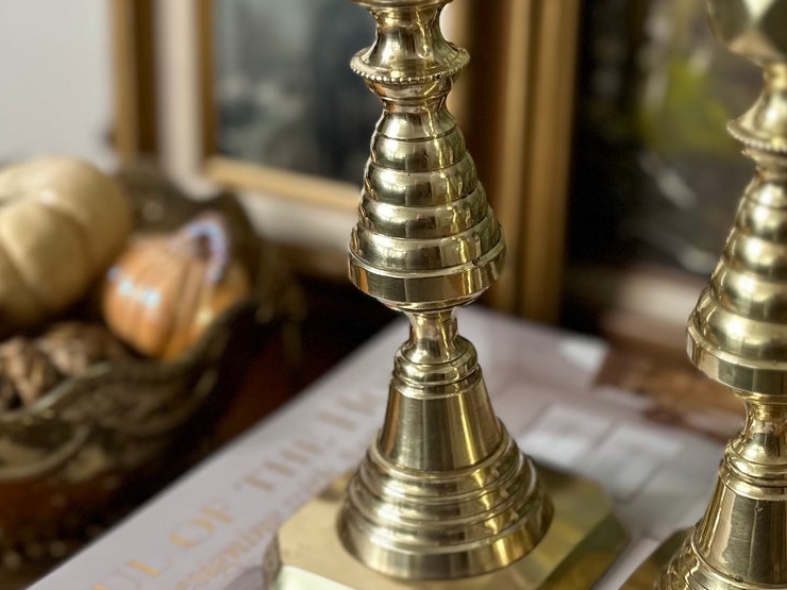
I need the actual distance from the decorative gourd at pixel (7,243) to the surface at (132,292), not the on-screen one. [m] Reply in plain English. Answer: The straight-line distance between the decorative gourd at pixel (7,243) and the surface at (132,292) is 0.036 metres.
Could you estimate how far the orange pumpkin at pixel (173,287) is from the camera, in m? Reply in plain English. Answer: From where the picture was taken, the orange pumpkin at pixel (173,287) is about 0.534 metres away.
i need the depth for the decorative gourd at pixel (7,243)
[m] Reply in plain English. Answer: The decorative gourd at pixel (7,243) lies at roughly 0.527 metres from the camera.
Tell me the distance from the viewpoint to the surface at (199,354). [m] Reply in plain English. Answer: The estimated depth of the surface at (199,354) from the camera is 0.516 metres.
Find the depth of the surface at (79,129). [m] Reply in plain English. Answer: The surface at (79,129) lies at roughly 0.769 metres from the camera.
